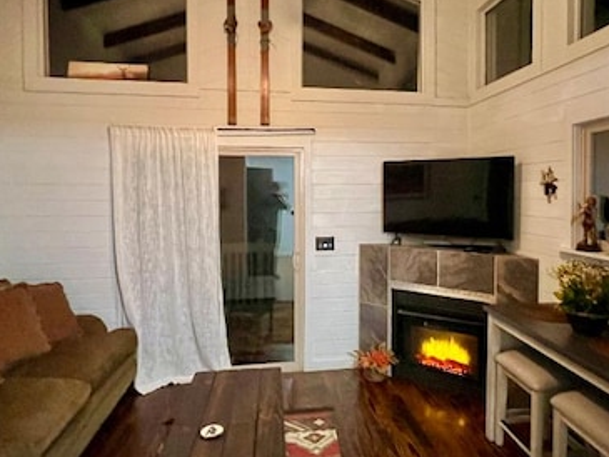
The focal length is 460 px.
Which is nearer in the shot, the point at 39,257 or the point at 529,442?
the point at 529,442

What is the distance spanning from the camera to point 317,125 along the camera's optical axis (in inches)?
159

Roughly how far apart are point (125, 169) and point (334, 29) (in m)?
2.21

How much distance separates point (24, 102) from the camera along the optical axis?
3841 mm

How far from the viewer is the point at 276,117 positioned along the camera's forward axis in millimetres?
3995

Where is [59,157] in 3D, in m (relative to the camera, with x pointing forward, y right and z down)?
(3.90, -1.98, -0.59)

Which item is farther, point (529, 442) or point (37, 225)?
point (37, 225)

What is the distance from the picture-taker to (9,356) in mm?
2879

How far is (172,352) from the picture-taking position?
13.2 feet

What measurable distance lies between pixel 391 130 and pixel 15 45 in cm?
317

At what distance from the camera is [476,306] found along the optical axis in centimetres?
344

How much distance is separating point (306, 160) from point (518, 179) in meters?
1.76

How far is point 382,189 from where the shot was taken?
407 centimetres

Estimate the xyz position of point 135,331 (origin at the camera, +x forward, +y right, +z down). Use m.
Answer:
(3.89, -1.34, 0.81)

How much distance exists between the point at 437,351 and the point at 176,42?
341cm

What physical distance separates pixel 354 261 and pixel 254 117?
61.1 inches

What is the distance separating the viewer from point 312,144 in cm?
403

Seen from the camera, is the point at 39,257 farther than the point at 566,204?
Yes

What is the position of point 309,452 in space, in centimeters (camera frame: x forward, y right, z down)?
(281, 5, 133)

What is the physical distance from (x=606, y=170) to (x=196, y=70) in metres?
3.22

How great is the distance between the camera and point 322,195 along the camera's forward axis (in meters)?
4.07
